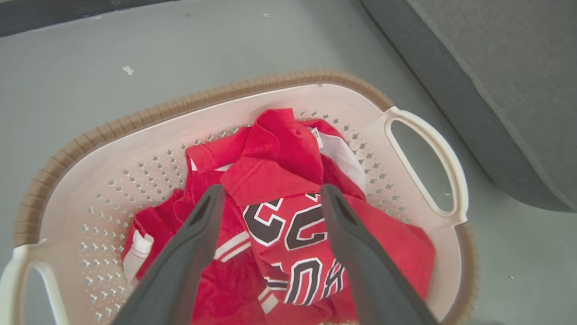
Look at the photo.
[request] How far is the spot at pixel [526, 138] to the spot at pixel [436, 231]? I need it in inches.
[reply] Approx. 8.6 inches
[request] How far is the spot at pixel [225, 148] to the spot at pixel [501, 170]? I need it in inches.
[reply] Approx. 15.7 inches
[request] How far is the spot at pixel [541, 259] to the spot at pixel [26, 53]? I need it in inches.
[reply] Approx. 33.4 inches
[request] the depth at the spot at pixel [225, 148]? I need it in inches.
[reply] Approx. 7.8 inches
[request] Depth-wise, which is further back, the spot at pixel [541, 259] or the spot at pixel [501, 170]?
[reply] The spot at pixel [541, 259]
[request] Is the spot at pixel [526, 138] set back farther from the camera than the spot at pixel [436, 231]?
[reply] Yes
